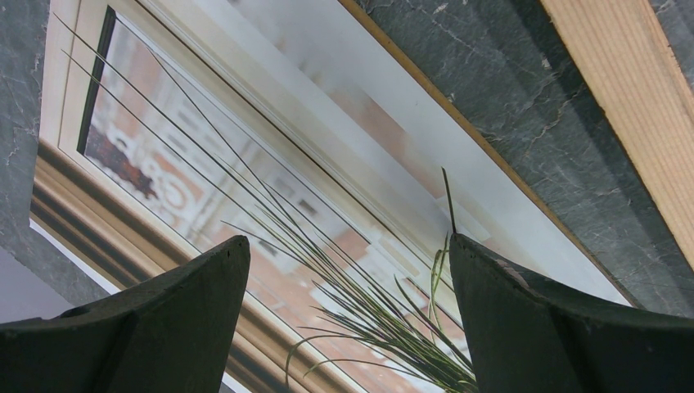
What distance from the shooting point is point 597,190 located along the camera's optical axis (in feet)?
0.399

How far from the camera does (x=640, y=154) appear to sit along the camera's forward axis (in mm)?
95

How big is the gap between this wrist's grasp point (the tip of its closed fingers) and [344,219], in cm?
1.8

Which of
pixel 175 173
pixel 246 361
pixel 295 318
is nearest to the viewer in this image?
pixel 175 173

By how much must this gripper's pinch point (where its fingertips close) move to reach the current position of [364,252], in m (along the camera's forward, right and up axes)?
(0.023, 0.008, -0.008)

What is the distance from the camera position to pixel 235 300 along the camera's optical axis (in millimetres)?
129

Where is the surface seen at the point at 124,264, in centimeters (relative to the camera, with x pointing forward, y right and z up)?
(26.0, -16.8, -5.0)

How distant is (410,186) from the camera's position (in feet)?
0.474

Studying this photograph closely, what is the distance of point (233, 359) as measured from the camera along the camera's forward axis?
27.9 centimetres

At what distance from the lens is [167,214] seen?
209 mm

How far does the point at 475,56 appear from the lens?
0.370 ft

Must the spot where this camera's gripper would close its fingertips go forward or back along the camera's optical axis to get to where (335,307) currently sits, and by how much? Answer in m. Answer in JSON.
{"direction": "forward", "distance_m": 0.053}

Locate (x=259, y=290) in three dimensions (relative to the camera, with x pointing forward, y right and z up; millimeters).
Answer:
(218, -57, -57)

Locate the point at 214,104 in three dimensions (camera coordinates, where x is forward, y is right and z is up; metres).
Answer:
(0.156, -0.061, 0.041)

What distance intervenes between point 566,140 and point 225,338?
132mm

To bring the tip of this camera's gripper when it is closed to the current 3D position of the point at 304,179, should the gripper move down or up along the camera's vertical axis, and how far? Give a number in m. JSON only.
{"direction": "up", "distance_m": 0.027}

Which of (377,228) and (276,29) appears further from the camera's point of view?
(377,228)

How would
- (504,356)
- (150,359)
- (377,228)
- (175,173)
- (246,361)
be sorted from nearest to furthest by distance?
(150,359), (504,356), (377,228), (175,173), (246,361)

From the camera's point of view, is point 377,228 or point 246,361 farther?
point 246,361

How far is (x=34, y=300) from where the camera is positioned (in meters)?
0.369

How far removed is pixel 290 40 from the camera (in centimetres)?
12.9

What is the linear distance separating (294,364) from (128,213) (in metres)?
0.151

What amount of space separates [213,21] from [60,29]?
0.087 metres

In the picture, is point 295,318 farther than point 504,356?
Yes

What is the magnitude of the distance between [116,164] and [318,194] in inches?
5.00

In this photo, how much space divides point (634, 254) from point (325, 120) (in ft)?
0.415

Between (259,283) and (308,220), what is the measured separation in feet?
0.224
